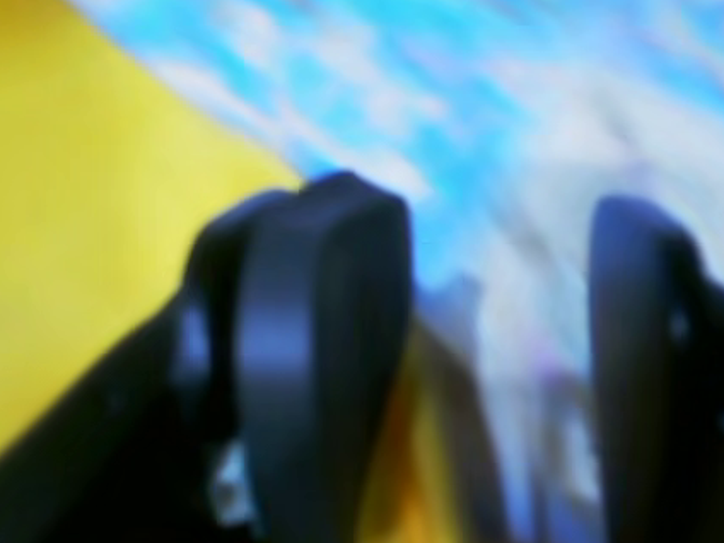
How far into the scene is the spot at pixel (711, 318), counting from the camera? A rough figure will do. Tell me briefly. Somewhere near 9 cm.
How far into the scene is the spot at pixel (451, 429), counting from the camera? A rough figure will do. Tell me briefly. Somewhere near 16 cm.
How far into the scene is the spot at pixel (263, 180), counting from the camera? A rough figure will do. Tell me briefly. Somewhere near 19 cm.
How far into the scene is the spot at pixel (555, 356), counting from the camera? A rough figure will do. Tell me briefly. Somewhere near 17 cm.
